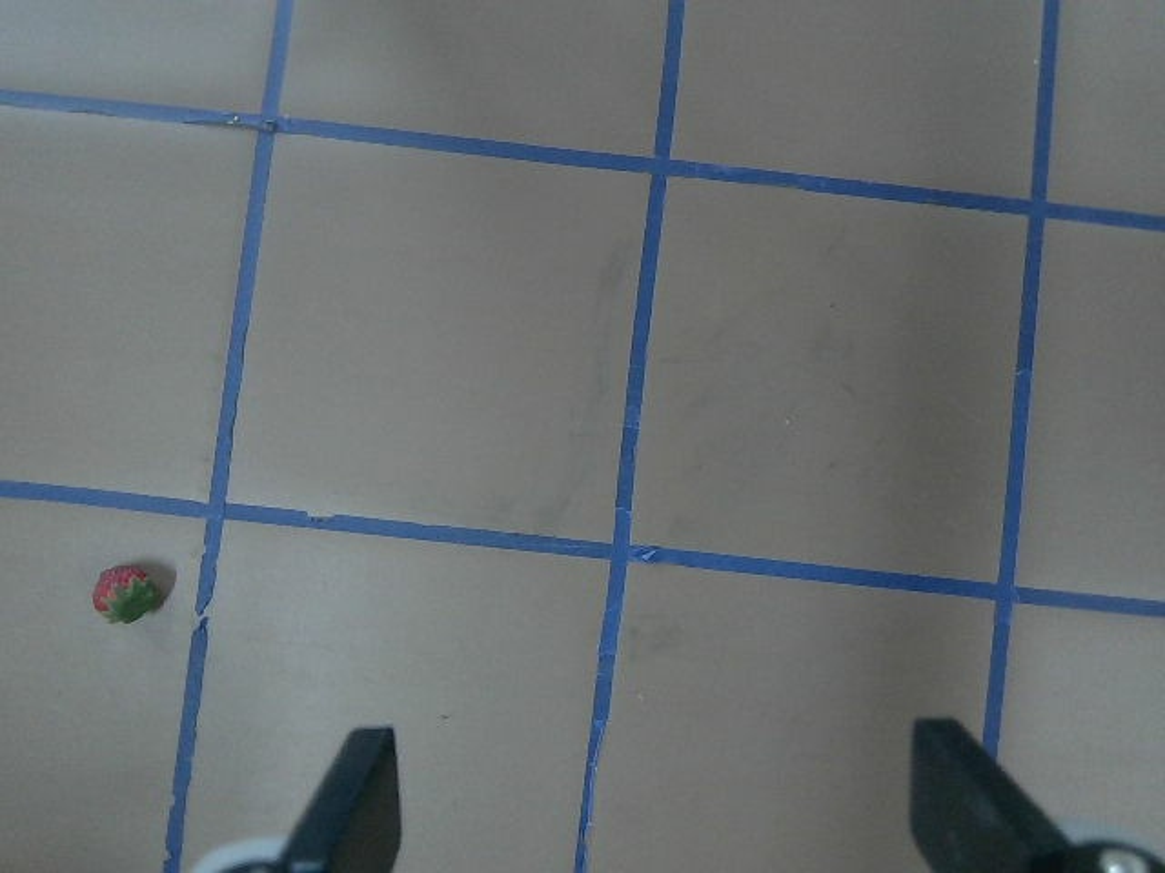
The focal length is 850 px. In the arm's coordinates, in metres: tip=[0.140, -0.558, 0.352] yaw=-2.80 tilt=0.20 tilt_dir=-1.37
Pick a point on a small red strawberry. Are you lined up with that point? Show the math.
Small red strawberry: pixel (128, 592)
Going straight down, the gripper lands at: (597, 590)
Error right in the image: about -0.267 m
Error up in the image: about 0.008 m
Image right, in the arm's axes = (cos(yaw), sin(yaw)) = (cos(-2.80), sin(-2.80)) = (-0.942, -0.335)
Image up, in the arm's axes = (-sin(yaw), cos(yaw)) = (0.335, -0.942)
Move = error right * image right + error up * image up = -0.267 * (-0.942, -0.335) + 0.008 * (0.335, -0.942) = (0.254, 0.082) m
New position = tip + move = (0.140, -0.558) + (0.254, 0.082) = (0.394, -0.476) m
Distance to move = sqrt(0.254^2 + 0.082^2) = 0.267 m
Lined up (within 0.02 m)? 0.267 >= 0.02, so no
